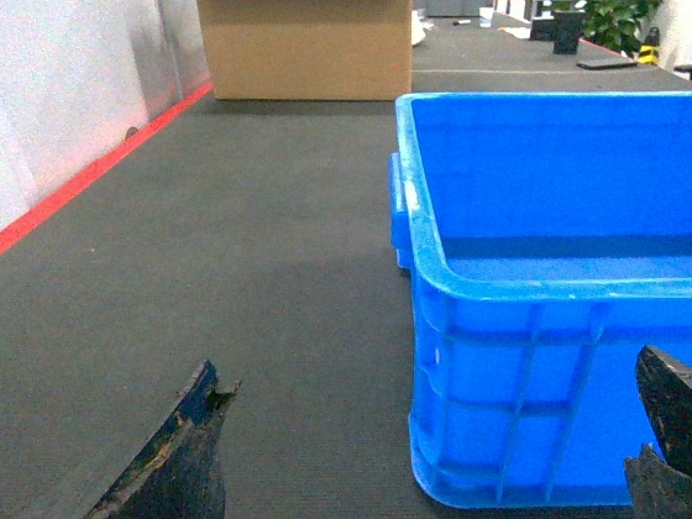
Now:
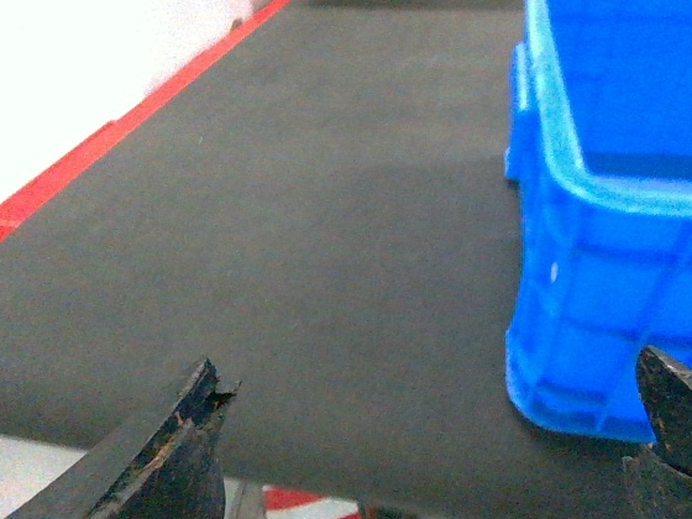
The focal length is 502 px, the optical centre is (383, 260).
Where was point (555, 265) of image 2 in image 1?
[437, 349]
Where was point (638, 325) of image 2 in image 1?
[512, 396]
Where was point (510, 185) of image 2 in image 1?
[403, 274]
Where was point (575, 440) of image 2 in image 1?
[480, 514]
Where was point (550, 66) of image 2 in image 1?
[417, 173]
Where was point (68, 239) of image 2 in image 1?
out of view
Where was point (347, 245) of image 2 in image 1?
[250, 345]
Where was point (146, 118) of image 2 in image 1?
[31, 230]
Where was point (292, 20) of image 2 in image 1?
[187, 128]
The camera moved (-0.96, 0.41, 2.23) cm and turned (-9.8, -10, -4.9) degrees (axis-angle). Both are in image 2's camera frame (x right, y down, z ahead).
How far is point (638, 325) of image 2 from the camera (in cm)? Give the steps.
In image 1: (512, 396)
Lens distortion: small
Corrected for the turn = (512, 396) rotated by (9.8, 10, 4.9) degrees = (596, 327)
Shift in x = 596 − 638 = -42 px
Pixels from centre = 596 − 383 = 213 px
Depth = (focal length × move right − pixels from centre × move ahead) ÷ shift = (502 × (-0.96) − 213 × 2.23) ÷ (-42) = (-481.92 − 474.99) ÷ (-42) = -956.91 ÷ (-42) = 22.8 cm
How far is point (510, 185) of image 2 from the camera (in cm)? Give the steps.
In image 1: (403, 274)
Lens distortion: small
Corrected for the turn = (403, 274) rotated by (9.8, 10, 4.9) degrees = (495, 192)
Shift in x = 495 − 510 = -15 px
Pixels from centre = 495 − 383 = 112 px
Depth = (focal length × move right − pixels from centre × move ahead) ÷ shift = (502 × (-0.96) − 112 × 2.23) ÷ (-15) = (-481.92 − 249.76) ÷ (-15) = -731.68 ÷ (-15) = 48.8 cm
